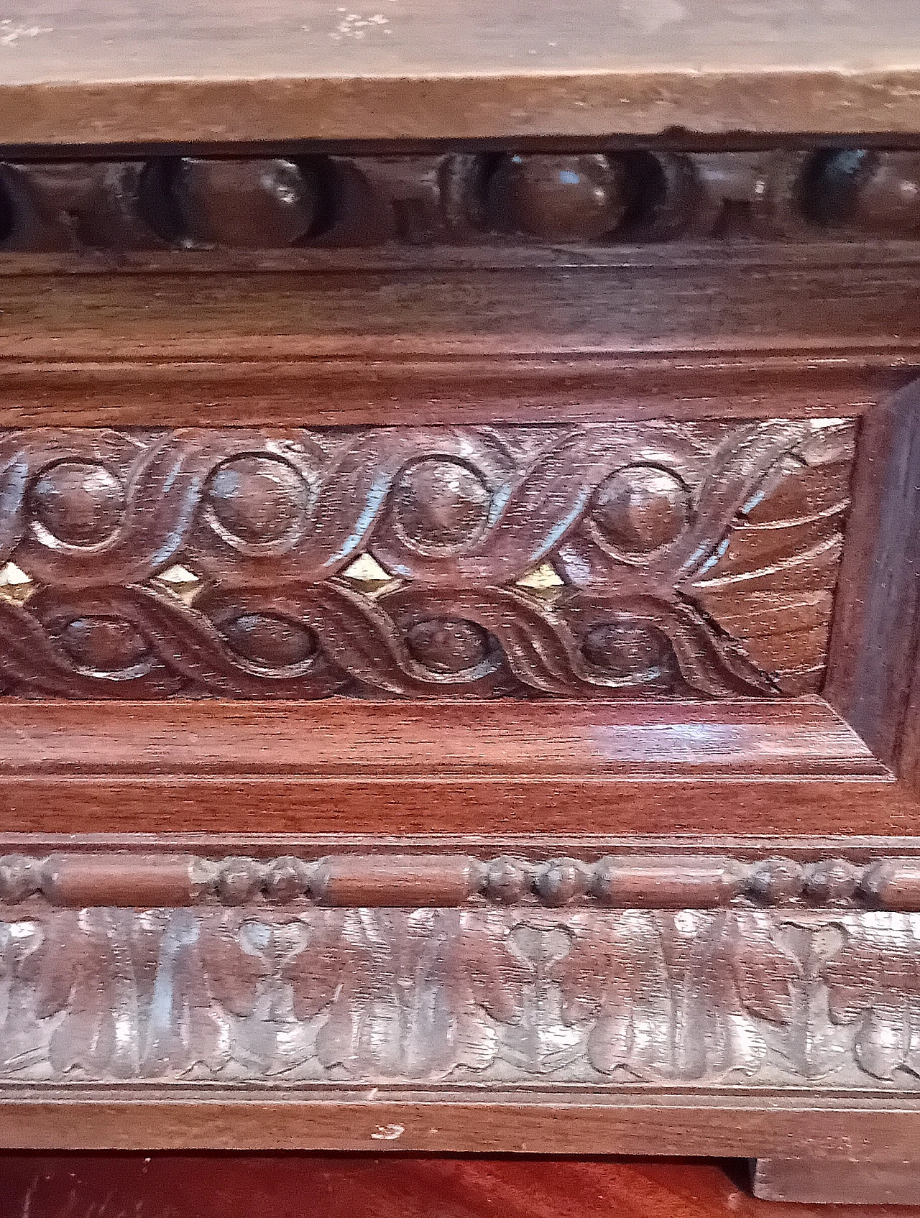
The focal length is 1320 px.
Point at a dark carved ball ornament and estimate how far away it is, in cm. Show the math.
Position in the image: (560, 195)
Endpoints: (489, 192), (627, 197)
Size in the image = √((627 - 489)² + (197 - 192)²) = 138 px
Actual size ≈ 2.2 cm
Distance from the camera = focal length · actual size / size in the image = 1320 · 2.2 / 138 = 21.0 cm
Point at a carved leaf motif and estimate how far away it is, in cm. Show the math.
Position in the image: (783, 559)
Endpoints: (758, 664), (821, 420)
Size in the image = √((821 - 758)² + (664 - 420)²) = 252 px
Actual size ≈ 4.9 cm
Distance from the camera = focal length · actual size / size in the image = 1320 · 4.9 / 252 = 25.7 cm
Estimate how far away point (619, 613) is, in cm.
26.4
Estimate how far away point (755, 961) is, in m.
0.294
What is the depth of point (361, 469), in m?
0.253
